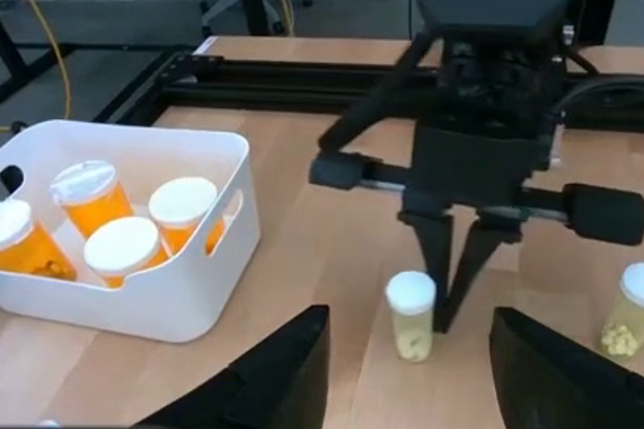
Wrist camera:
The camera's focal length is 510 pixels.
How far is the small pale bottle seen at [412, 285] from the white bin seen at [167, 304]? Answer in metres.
0.150 metres.
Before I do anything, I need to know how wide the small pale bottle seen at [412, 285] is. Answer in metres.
0.022 metres.
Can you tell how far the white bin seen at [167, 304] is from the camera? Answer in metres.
0.309 metres.
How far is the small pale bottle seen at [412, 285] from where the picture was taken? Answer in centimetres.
27.8 centimetres.
